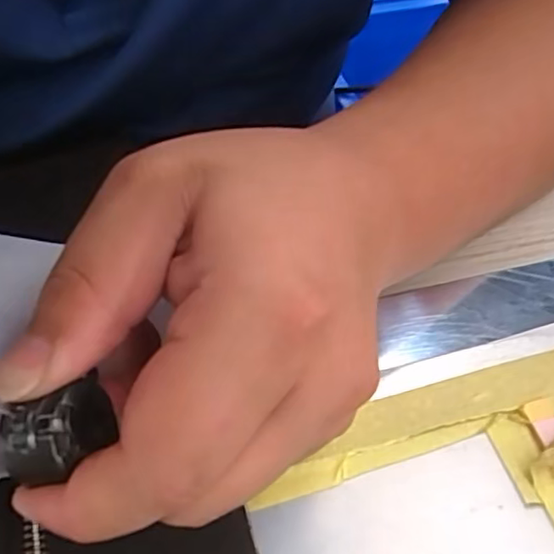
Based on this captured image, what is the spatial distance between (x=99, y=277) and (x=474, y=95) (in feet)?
0.487

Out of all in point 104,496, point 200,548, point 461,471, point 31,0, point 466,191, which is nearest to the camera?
point 104,496

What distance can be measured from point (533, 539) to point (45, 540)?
0.473 feet

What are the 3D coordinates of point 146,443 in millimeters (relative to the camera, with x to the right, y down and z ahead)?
(-27, 34, 123)

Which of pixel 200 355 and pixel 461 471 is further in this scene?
pixel 461 471

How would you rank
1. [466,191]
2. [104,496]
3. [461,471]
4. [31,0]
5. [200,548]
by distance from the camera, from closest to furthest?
[104,496]
[200,548]
[461,471]
[466,191]
[31,0]

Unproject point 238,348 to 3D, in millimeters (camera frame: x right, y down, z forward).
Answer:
(-8, 15, 124)

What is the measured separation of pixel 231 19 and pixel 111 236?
0.509ft

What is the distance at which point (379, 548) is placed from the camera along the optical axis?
0.174 m

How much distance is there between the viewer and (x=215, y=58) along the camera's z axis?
0.933 ft

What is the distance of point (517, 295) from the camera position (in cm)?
24.1

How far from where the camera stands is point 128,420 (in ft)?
0.414

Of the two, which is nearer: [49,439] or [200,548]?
[49,439]

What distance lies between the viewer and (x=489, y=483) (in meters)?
0.187

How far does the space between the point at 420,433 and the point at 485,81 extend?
5.01 inches

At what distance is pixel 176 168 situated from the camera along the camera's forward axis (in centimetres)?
15.3

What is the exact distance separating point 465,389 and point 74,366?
132 millimetres

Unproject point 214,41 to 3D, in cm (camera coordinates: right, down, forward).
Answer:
(-2.6, -9.7, 27.4)

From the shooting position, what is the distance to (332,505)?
0.182m

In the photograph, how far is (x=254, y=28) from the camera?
280mm

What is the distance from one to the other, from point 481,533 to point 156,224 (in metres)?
0.132

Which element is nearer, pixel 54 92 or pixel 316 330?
pixel 316 330

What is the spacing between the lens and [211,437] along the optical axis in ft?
0.408
